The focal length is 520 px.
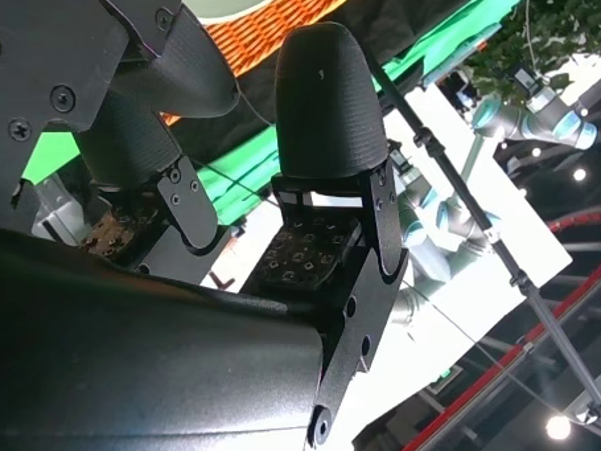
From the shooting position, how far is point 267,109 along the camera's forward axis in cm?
100.3

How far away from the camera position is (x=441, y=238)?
1.904 m

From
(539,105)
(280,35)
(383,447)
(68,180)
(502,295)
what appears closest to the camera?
(280,35)

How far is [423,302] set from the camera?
1898mm

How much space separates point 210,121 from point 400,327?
127.0 centimetres

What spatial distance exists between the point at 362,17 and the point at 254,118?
308 millimetres

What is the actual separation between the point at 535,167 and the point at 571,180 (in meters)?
0.348

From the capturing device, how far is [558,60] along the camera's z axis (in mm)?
3629

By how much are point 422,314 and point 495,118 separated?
79.6 centimetres

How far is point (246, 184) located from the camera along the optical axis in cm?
113.3

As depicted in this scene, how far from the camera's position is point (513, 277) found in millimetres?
1074

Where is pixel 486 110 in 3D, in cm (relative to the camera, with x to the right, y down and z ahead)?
(59.4, -36.6, 158.1)

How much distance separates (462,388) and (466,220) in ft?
9.191

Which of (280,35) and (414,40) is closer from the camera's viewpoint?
(280,35)

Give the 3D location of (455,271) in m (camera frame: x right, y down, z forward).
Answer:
(0.575, 0.171, 1.887)

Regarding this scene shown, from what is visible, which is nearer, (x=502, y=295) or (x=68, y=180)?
(x=68, y=180)

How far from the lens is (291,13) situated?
0.475 meters

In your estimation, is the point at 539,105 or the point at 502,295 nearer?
the point at 539,105

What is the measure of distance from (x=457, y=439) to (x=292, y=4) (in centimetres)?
400.4

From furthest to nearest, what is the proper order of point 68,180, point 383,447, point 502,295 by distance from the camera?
point 383,447, point 502,295, point 68,180

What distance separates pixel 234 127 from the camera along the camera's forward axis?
99.5cm

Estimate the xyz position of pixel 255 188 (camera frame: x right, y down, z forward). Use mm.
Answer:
(-105, -89, 1224)

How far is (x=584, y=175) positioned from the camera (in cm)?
467.6
